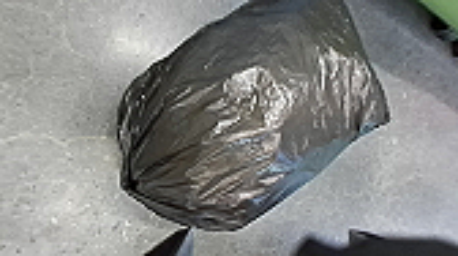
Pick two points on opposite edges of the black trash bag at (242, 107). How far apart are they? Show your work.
Actual size ≈ 19.3 cm
Endpoints: (191, 36), (298, 184)
Size in the image = sqrt((298 - 191)^2 + (184 - 36)^2) = 183 px
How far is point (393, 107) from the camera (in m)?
0.702
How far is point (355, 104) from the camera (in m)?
0.287
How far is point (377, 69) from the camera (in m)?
0.669
